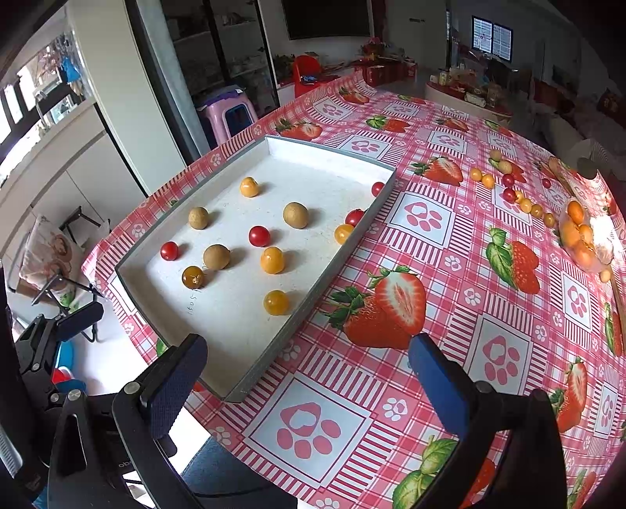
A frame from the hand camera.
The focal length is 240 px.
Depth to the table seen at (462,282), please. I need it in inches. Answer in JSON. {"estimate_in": 7.9}
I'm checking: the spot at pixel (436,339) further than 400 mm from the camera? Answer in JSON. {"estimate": false}
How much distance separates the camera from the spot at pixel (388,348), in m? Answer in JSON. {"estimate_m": 0.178}
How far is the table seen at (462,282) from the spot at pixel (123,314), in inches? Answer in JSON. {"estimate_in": 14.6}
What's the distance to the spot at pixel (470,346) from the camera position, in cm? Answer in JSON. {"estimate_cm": 16.4}
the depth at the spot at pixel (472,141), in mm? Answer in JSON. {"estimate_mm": 356}
